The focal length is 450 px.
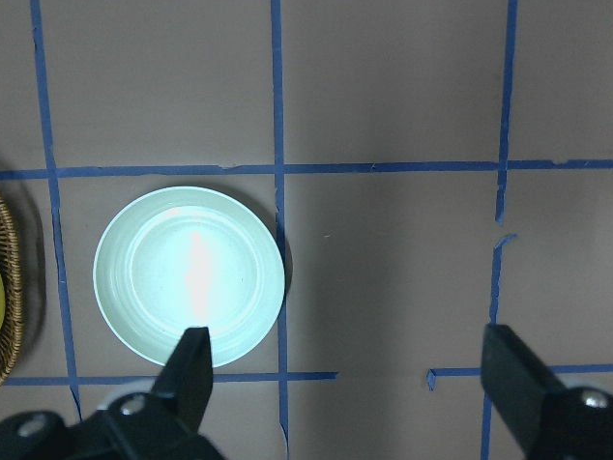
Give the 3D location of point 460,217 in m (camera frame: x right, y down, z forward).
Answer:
(0.167, -0.013, 0.487)

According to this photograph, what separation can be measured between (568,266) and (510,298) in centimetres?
7.3

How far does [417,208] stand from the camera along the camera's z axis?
485mm

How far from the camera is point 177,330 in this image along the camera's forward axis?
19.75 inches

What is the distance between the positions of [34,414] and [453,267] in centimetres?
45.6

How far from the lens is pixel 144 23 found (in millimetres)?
451

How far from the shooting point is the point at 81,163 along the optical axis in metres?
0.475

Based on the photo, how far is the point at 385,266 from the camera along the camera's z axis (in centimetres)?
49.6

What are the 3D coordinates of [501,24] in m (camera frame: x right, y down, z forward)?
(0.197, -0.208, 0.452)

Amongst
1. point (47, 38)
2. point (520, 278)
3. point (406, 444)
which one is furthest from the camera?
point (406, 444)

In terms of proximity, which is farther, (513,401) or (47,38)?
(47,38)

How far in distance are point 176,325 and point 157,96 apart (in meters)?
0.245

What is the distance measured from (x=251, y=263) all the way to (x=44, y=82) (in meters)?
0.279

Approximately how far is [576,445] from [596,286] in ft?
1.651

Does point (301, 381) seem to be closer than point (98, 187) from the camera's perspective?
No

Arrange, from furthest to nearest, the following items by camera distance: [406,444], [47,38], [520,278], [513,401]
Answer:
[406,444] → [520,278] → [47,38] → [513,401]

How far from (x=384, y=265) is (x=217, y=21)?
30.5 centimetres

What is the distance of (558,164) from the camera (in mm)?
479

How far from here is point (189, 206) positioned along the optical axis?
0.473 m

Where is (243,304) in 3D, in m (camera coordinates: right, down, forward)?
(-0.069, 0.082, 0.497)

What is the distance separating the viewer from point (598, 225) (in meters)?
0.491

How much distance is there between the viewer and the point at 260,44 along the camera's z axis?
455 millimetres
